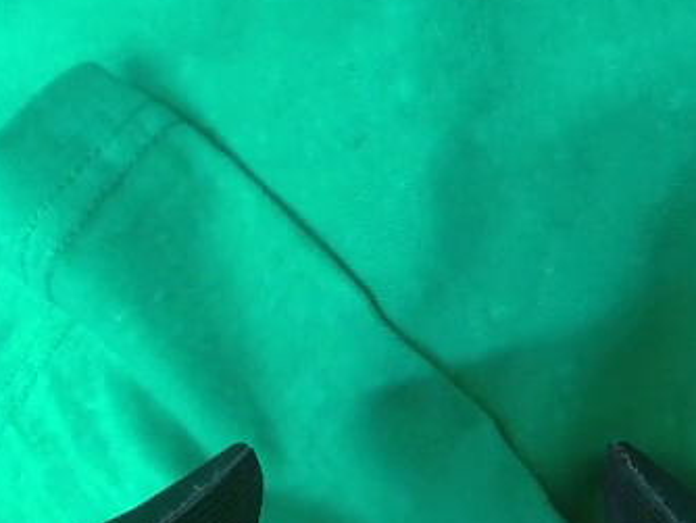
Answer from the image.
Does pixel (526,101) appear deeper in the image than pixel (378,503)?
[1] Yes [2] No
[2]
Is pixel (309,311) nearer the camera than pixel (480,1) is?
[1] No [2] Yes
[1]
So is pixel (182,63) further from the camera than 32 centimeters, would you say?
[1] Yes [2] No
[2]
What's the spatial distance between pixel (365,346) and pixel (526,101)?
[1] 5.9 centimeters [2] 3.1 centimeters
[1]
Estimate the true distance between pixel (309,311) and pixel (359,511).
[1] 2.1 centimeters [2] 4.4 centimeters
[2]
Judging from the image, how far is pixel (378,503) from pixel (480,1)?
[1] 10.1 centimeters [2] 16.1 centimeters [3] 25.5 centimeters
[1]
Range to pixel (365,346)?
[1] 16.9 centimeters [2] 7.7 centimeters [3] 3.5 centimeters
[1]
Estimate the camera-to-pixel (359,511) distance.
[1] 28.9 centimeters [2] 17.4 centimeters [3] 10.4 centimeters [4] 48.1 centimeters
[2]
